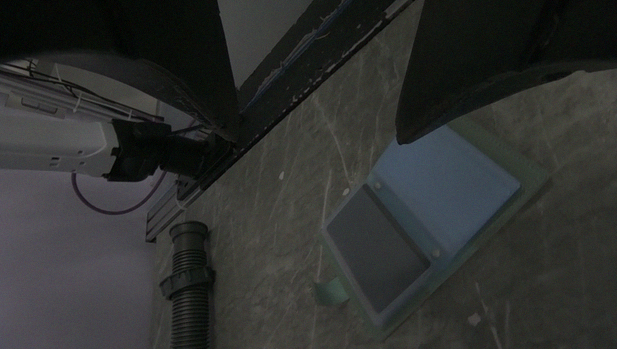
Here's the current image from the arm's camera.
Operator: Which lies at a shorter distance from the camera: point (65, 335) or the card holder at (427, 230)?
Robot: Pretty sure it's the card holder at (427, 230).
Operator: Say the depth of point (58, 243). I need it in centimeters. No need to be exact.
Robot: The camera is 62 cm from point (58, 243).
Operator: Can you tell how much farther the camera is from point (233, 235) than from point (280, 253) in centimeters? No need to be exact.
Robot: 9 cm more distance.
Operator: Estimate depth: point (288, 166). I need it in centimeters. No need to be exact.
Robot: Approximately 38 cm.
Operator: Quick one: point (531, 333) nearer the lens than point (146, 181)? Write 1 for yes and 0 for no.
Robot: 1
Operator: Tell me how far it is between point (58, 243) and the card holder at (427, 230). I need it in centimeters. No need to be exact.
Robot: My estimate is 69 cm.
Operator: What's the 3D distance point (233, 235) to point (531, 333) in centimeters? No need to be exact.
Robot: My estimate is 35 cm.
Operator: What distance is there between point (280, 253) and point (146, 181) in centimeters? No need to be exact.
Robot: Somewhere around 57 cm.
